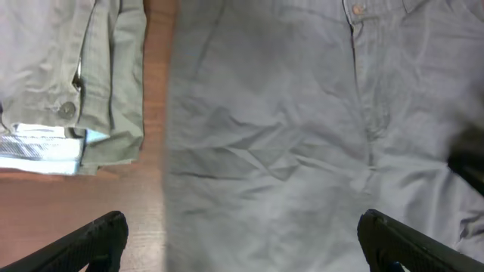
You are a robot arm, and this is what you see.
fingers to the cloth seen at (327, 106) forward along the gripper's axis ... 0.264 meters.
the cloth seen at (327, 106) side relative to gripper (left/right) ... Right.
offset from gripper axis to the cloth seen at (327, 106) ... 0.119 meters right / 0.045 meters down.
